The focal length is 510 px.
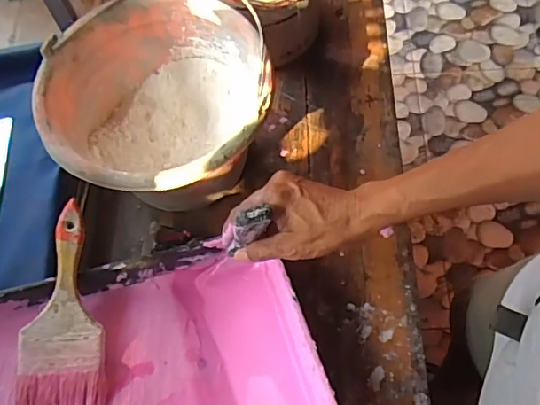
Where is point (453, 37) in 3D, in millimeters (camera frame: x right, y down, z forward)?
(614, -549, 1726)

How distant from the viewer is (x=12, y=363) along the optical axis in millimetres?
488

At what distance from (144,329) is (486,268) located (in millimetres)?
1097

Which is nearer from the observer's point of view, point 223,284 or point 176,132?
point 223,284

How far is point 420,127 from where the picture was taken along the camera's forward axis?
61.57 inches

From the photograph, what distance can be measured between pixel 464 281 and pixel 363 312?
901 mm

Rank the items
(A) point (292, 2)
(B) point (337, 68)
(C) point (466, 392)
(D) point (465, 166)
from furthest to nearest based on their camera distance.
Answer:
1. (C) point (466, 392)
2. (B) point (337, 68)
3. (A) point (292, 2)
4. (D) point (465, 166)

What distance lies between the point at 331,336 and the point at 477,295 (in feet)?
0.692

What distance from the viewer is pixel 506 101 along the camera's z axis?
5.228 feet

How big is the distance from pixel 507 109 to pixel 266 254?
4.570 feet

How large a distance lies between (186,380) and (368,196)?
258 mm

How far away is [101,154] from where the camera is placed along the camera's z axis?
0.598 meters

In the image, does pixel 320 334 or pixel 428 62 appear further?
pixel 428 62

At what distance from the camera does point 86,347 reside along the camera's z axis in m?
0.475

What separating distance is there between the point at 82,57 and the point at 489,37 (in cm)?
150.1

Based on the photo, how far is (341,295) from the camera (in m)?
0.587

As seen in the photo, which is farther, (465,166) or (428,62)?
(428,62)

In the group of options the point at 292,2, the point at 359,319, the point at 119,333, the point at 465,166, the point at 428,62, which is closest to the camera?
the point at 465,166

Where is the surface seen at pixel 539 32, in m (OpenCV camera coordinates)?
(0.898, -0.564, 1.716)

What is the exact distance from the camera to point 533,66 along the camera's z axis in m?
1.641

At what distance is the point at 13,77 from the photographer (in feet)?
2.234

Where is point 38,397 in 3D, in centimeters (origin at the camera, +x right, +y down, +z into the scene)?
(-20.8, 17.5, 45.0)

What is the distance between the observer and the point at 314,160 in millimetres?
668
